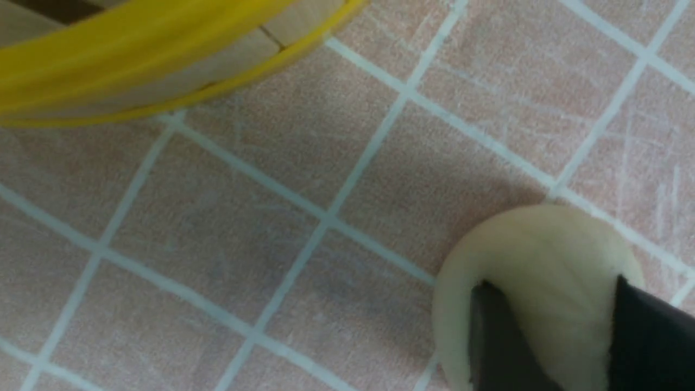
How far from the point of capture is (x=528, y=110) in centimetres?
13.2

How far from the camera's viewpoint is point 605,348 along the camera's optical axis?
104 millimetres

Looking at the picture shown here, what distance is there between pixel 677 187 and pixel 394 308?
0.276ft

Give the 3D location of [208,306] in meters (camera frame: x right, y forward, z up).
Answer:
(-0.042, 0.140, -0.029)

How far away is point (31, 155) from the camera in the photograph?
13.3cm

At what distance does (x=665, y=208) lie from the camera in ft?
0.44

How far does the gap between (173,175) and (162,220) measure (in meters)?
0.01

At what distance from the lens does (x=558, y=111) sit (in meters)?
0.13

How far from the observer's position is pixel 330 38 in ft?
0.42

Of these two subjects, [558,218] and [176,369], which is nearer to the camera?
[558,218]

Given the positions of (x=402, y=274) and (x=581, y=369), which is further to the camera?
(x=402, y=274)

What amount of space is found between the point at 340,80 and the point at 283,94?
16 mm

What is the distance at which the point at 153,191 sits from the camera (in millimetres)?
135

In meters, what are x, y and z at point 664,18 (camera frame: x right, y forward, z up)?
(0.080, 0.128, 0.048)

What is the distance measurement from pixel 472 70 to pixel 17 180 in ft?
0.41

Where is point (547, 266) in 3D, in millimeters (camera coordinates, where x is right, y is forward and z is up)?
(43, 112, -14)

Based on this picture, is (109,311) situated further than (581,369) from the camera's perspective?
Yes

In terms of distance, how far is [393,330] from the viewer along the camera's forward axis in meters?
0.14

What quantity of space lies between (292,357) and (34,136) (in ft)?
0.30

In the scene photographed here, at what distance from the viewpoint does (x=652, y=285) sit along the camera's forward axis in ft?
0.46

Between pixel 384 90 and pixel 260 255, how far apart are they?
0.06 metres
